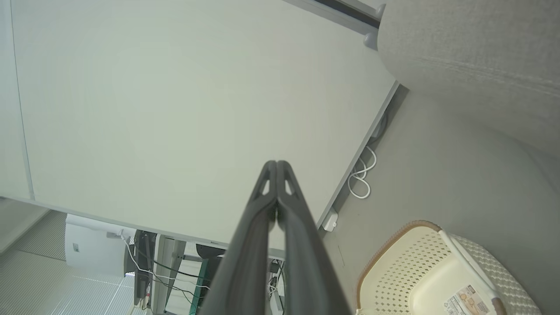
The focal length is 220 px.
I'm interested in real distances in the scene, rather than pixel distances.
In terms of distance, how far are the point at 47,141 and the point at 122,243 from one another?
565 mm

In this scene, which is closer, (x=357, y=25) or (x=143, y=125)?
(x=357, y=25)

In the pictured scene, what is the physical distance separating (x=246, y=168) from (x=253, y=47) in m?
0.412

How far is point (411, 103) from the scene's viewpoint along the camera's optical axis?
70.6cm

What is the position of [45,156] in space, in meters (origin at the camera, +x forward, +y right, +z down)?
(0.731, -0.838, 0.002)

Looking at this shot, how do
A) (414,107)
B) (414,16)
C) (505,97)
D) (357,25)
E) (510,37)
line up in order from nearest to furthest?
(510,37)
(505,97)
(414,16)
(357,25)
(414,107)

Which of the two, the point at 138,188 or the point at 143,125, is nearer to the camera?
the point at 143,125

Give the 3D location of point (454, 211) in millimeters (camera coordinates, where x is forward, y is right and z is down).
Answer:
(491, 415, 132)

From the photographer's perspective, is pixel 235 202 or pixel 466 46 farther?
pixel 235 202

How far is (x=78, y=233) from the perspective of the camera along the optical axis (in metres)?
0.963

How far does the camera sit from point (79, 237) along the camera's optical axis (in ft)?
3.189

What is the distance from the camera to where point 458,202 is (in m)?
0.489

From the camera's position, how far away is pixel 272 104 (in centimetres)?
70.5

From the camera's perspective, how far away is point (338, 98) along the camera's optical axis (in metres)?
0.710

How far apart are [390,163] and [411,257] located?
0.344 metres

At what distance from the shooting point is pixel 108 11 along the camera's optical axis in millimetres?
552

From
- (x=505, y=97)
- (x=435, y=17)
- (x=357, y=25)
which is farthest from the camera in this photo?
(x=357, y=25)

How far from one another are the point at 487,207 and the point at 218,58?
75.9cm

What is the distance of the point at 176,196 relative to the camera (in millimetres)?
845

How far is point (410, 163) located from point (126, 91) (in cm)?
90.5

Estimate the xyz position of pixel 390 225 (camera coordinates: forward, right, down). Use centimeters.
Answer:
(66.4, 35.2, 21.9)

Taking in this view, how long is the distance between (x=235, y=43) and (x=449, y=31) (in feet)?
1.780

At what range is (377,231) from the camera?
711 mm
